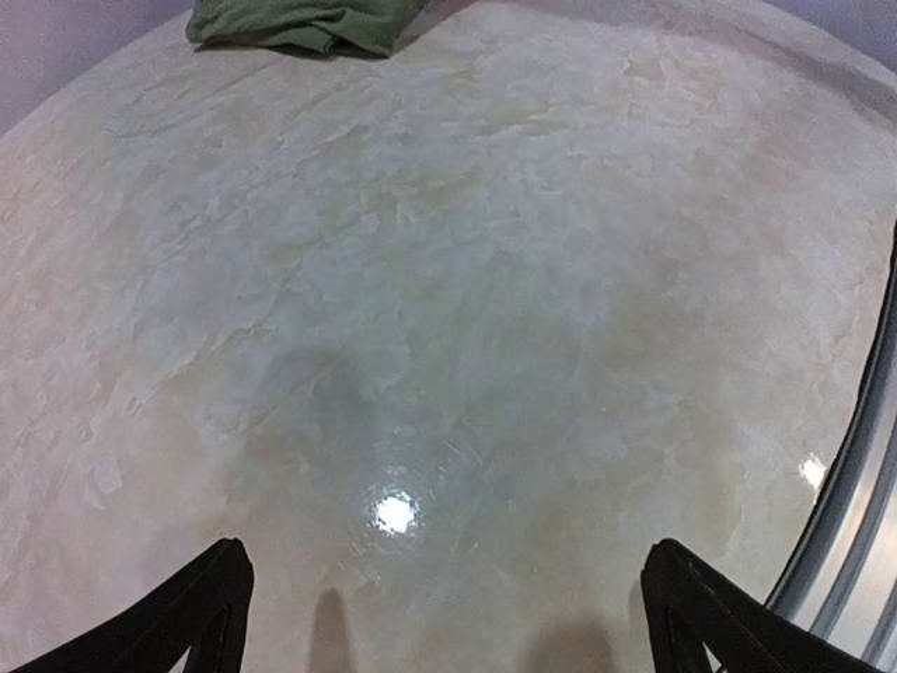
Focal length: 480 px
In the photo, the green cloth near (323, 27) is found to the left of the gripper.
The axial distance from the jaws to the green cloth is 294 millimetres.
